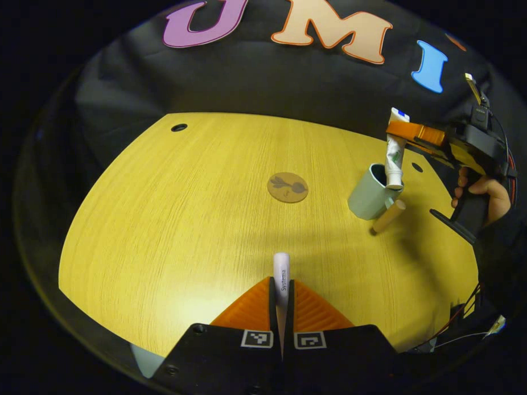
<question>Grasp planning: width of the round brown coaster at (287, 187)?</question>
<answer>8.2 centimeters</answer>
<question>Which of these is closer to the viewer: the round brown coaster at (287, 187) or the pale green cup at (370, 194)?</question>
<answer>The pale green cup</answer>
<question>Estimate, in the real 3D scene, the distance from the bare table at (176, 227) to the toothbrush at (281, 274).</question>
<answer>21.2 centimeters</answer>
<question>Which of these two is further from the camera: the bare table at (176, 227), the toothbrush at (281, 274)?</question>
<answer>The bare table</answer>
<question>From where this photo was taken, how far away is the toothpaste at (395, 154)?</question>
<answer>22.3 centimeters</answer>
